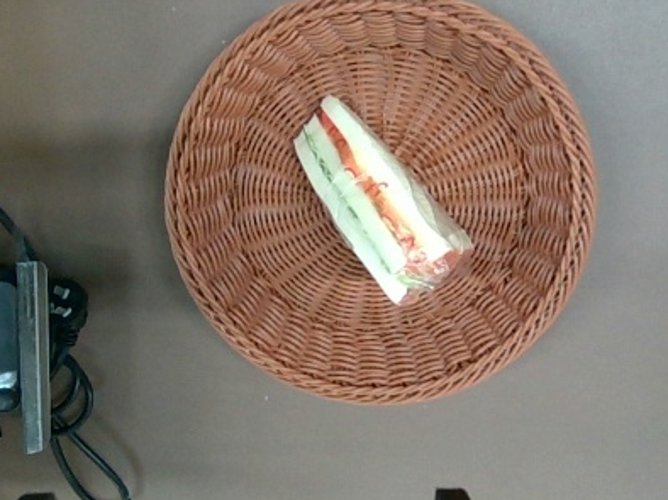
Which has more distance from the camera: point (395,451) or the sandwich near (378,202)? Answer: point (395,451)
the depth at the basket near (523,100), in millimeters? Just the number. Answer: 435
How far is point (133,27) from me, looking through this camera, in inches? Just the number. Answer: 18.8
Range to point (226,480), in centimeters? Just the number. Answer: 58.8
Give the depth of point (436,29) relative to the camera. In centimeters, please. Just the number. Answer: 42.1
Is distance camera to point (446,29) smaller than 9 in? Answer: no
